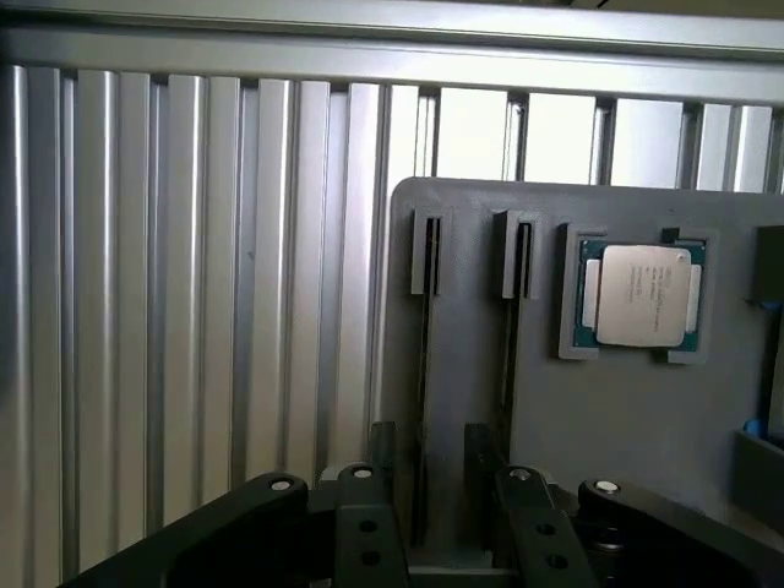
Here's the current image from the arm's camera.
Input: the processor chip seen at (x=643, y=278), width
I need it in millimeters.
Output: 38 millimeters
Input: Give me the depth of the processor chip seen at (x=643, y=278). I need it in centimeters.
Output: 19.9 centimeters
